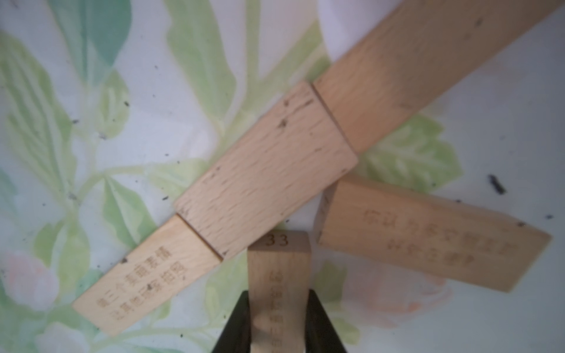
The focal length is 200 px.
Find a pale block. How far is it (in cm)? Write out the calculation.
Pixel: (279, 255)
Edges: (248, 291), (308, 291)
Span in pixels = 308 - 248 = 60 px
Physical span ≈ 2.6 cm
Distance = focal length * physical span / span in pixels = 200 * 2.6 / 60 = 8.7 cm
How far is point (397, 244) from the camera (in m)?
0.074
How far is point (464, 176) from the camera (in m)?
0.077
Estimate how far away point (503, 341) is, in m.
0.104
